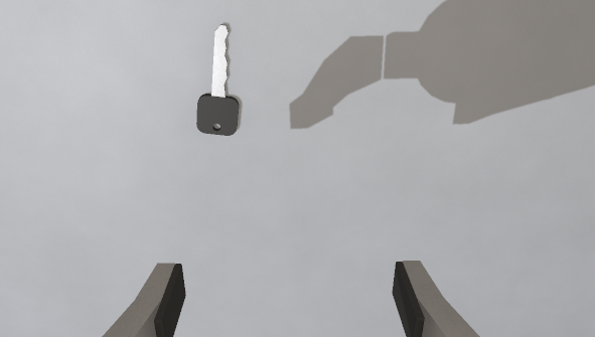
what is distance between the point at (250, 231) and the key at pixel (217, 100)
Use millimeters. 83mm.
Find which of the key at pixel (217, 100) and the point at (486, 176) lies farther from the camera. The point at (486, 176).
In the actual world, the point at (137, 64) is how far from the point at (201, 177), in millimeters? 66mm.
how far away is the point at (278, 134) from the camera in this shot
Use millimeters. 223mm.
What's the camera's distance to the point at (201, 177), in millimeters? 233mm.
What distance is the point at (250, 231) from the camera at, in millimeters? 252mm.
